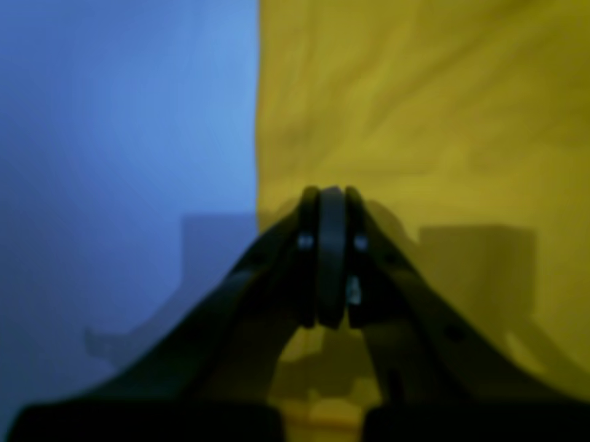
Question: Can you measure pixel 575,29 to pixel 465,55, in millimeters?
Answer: ~38 millimeters

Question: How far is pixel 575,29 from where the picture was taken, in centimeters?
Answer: ~11.0 centimeters

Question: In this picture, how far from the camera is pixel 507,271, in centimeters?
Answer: ~12.8 centimeters

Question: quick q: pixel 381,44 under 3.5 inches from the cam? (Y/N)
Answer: N

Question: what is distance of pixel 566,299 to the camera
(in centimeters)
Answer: ~12.1 centimeters

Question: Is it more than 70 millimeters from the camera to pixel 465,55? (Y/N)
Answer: Y

